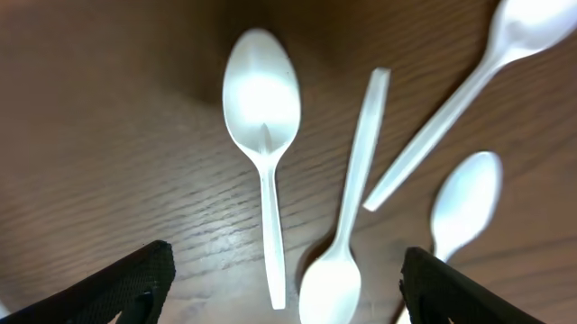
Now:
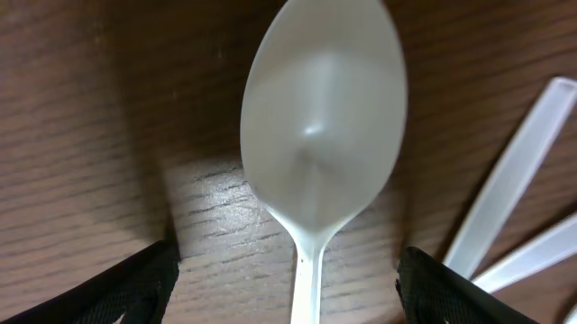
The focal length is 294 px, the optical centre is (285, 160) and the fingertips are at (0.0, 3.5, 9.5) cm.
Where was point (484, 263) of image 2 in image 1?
[370, 185]
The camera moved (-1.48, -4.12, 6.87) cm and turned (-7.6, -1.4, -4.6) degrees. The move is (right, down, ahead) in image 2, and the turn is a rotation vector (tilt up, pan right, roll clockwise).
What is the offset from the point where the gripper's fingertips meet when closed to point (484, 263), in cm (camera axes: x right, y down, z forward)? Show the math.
Match in image 1: (370, 185)
Lens distortion: small
Without the rotation = (370, 185) rotated by (7.6, 1.4, 4.6) degrees = (377, 153)
Shift in y = 153 − 263 = -110 px
Pixels from centre = 153 − 160 = -7 px
Depth = (focal length × move down − pixels from centre × move ahead) / shift = (294 × (-4.12) − (-7) × 6.87) / (-110) = (-1211.28 − (-48.09)) / (-110) = -1163.19 / (-110) = 10.6 cm
Right of the camera = (x − centre x) × depth / focal length = (484 − 285) × 10.6 / 294 = 7.2 cm
Down from the camera = (y − centre y) × depth / focal length = (263 − 160) × 10.6 / 294 = 3.7 cm
Offset = (right, down, depth) − fingertips = (7.2, 3.7, 10.6) − (0.0, 3.5, 9.5) = (7.2, 0.2, 1.1) cm
Would the fingertips close on that exact spot? no
